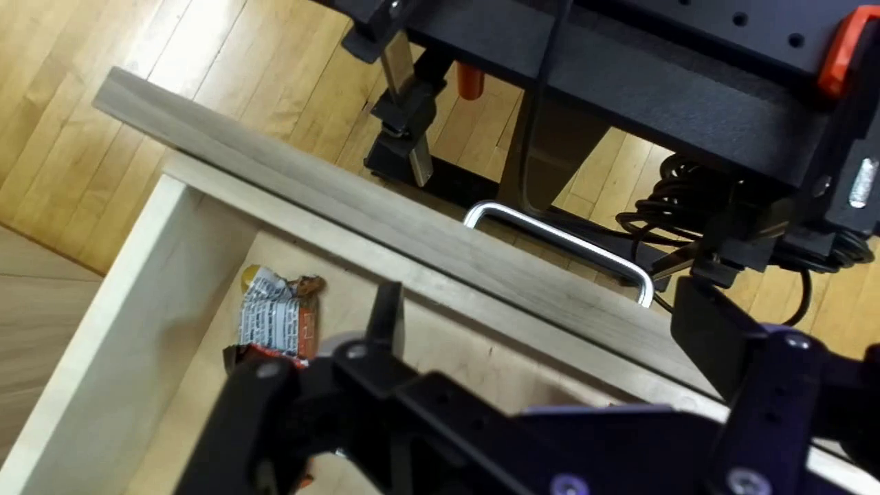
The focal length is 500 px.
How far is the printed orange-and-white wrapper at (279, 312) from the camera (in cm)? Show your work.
Real size ≈ 4.4 cm
Endpoints: (241, 306), (318, 319)
Size in pixels = √((318 - 241)² + (319 - 306)²) = 78 px
Depth = focal length × real size / size in pixels = 500 × 4.4 / 78 = 28.2 cm
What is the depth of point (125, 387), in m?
0.252
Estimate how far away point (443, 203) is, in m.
0.996
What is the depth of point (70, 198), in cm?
106.3
